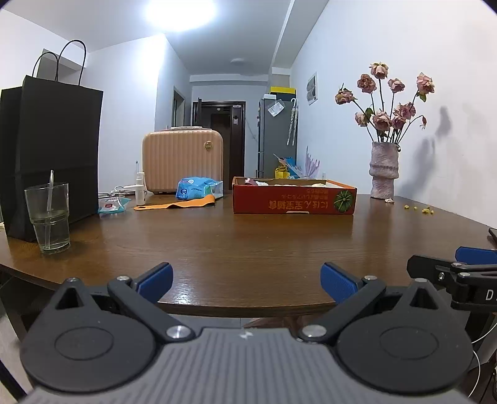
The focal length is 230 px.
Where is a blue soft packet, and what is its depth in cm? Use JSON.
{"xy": [197, 188], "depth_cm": 72.0}
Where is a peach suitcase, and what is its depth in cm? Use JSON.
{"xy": [182, 160], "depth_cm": 80.9}
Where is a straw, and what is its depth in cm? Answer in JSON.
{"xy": [48, 212], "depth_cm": 26.5}
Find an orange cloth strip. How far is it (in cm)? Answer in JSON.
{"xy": [175, 204], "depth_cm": 62.0}
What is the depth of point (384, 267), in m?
0.283
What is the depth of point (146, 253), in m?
0.319
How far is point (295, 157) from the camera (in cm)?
335.9
